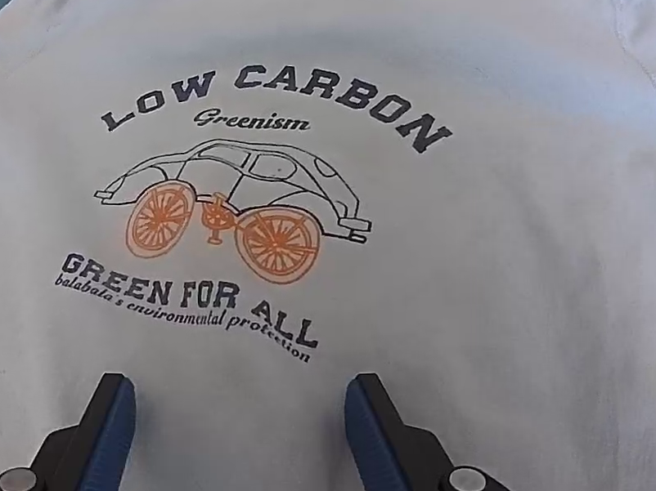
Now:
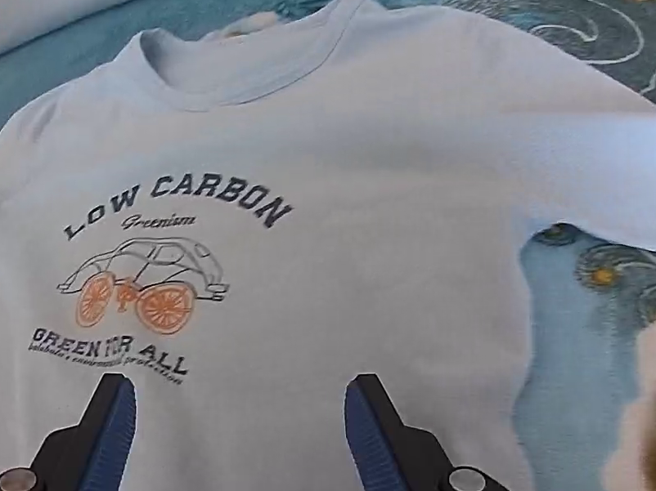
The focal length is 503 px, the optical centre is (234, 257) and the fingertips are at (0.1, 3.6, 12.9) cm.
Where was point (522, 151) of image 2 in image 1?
out of view
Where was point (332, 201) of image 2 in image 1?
[500, 134]
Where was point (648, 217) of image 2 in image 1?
out of view
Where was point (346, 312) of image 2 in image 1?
[536, 281]
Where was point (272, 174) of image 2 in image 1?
[412, 85]
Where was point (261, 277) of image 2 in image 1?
[417, 218]
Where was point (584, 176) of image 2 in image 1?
out of view
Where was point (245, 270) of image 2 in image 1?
[393, 205]
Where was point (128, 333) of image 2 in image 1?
[227, 278]
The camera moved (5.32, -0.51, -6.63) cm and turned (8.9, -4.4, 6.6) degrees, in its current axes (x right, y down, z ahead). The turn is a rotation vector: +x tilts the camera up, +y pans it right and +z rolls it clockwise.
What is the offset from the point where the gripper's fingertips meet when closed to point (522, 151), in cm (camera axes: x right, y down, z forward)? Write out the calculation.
Same point in image 1: out of view, so can't triangulate
Depth ≈ 17.4 cm
Right of the camera ≈ 11.6 cm
Down from the camera ≈ -4.3 cm
From the fingertips = (right, down, depth) − fingertips = (11.6, -4.3, 17.4) − (0.1, 3.6, 12.9) = (11.5, -7.9, 4.5) cm
Would closing now pinch that exact spot? no
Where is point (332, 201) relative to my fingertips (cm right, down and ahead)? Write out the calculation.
Same point in image 1: (500, 134)
Lens distortion: too large to triangulate
Depth ≈ 21.0 cm
Right of the camera = (x − centre x) × depth / focal length = (332 − 234) × 21.0 / 503 = 4.1 cm
Down from the camera = (y − centre y) × depth / focal length = (201 − 257) × 21.0 / 503 = -2.3 cm
From the fingertips = (right, down, depth) − fingertips = (4.1, -2.3, 21.0) − (0.1, 3.6, 12.9) = (4.0, -5.9, 8.1) cm
Would closing now pinch that exact spot? no
